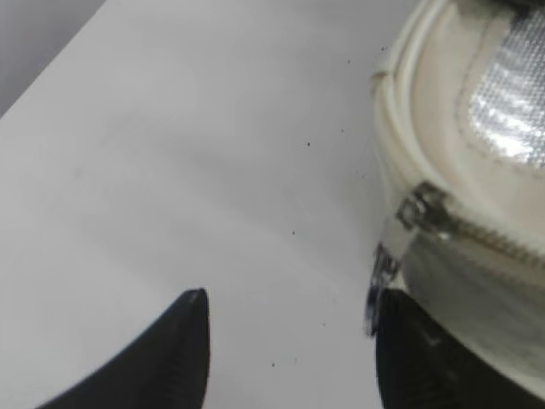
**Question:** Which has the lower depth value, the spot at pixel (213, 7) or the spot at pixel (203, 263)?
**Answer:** the spot at pixel (203, 263)

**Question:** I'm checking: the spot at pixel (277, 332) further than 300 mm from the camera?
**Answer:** no

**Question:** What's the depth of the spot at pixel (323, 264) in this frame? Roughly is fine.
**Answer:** 228 mm

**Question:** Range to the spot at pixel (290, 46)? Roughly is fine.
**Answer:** 280 mm

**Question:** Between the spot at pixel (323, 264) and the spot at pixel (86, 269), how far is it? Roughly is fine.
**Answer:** 124 mm

